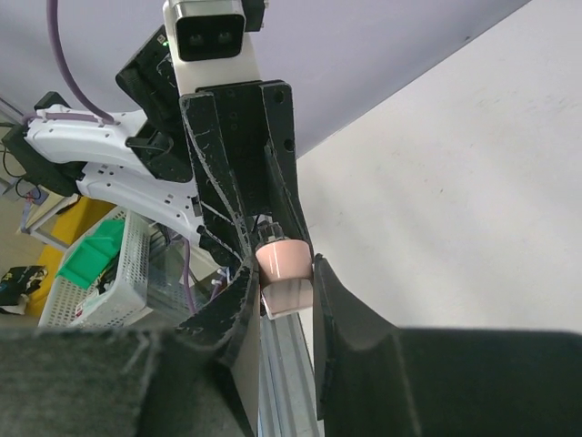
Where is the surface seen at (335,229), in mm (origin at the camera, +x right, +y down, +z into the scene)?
(71, 15, 592)

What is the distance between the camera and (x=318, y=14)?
2.234 ft

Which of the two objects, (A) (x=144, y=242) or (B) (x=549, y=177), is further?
(A) (x=144, y=242)

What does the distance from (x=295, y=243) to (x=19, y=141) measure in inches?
18.57

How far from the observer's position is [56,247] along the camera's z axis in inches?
84.30

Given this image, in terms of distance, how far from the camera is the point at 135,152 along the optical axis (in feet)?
1.218

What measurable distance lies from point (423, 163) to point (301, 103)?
1.116ft

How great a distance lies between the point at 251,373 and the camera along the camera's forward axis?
0.082 meters

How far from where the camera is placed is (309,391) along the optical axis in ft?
1.494

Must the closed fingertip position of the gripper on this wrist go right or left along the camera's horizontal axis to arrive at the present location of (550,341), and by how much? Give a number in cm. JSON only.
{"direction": "right", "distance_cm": 2.6}

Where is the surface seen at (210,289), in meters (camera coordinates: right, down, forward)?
(-0.165, 0.136, 0.711)

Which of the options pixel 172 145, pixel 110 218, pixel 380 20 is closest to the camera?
pixel 172 145

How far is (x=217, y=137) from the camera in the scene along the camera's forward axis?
9.06 inches

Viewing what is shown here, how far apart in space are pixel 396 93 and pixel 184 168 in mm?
524

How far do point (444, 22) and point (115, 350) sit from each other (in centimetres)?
88.7

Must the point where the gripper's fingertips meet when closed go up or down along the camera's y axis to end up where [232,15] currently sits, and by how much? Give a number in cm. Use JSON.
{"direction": "up", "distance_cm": 14.3}

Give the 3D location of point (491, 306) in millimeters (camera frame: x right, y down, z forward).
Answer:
(222, 95, 392)

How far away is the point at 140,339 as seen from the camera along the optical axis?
34 mm

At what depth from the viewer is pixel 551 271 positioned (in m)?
0.378

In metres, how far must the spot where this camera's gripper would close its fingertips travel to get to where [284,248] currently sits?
0.017

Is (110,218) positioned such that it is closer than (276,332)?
No

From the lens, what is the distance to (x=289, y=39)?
701mm

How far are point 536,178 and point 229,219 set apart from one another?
0.411 metres

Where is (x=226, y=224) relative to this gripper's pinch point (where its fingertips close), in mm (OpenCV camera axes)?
(-46, -15, 108)

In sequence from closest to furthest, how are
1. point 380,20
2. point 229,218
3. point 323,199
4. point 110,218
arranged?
1. point 229,218
2. point 323,199
3. point 380,20
4. point 110,218

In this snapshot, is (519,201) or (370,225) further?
(370,225)

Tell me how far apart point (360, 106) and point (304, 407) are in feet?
2.113
